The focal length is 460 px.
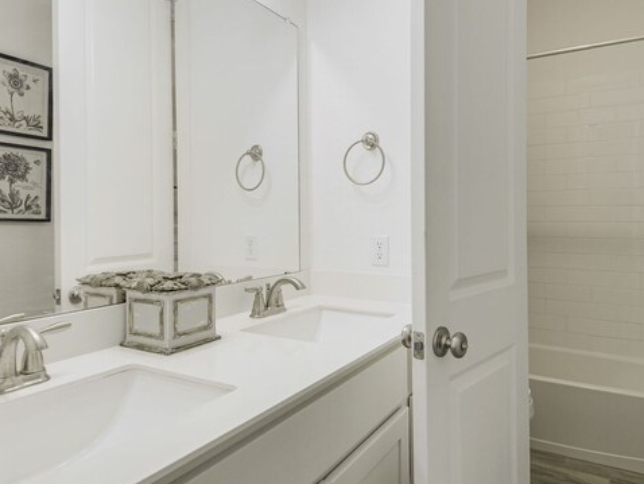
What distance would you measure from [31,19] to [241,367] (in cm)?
92

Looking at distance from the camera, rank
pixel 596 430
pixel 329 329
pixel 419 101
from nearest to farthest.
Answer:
1. pixel 419 101
2. pixel 329 329
3. pixel 596 430

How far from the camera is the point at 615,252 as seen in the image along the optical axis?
2709 millimetres

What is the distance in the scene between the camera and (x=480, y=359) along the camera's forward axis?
1.14 m

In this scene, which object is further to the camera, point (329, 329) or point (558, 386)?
point (558, 386)

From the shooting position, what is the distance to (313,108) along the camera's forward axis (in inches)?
79.8

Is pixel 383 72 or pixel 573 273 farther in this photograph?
pixel 573 273

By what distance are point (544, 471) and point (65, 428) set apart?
2.10 m

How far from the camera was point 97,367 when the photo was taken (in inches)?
42.0

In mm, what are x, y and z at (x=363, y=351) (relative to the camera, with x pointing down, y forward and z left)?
(281, 1184, -108)

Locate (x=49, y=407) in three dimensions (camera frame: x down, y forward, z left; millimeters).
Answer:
(319, 920, 523)

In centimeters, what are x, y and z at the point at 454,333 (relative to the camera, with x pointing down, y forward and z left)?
(20, 101, -30)

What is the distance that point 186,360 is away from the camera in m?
1.10

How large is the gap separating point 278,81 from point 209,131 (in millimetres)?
463

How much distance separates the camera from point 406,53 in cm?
175

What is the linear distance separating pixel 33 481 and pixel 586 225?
3.02 metres

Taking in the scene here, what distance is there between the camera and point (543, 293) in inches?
116

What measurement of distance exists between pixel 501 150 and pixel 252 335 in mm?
873

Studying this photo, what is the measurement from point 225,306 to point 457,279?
88 centimetres

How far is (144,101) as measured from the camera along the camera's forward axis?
4.49ft

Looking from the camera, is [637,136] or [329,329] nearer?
[329,329]

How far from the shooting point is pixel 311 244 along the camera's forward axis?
203 centimetres

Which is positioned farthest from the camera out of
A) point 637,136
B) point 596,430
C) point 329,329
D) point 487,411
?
point 637,136
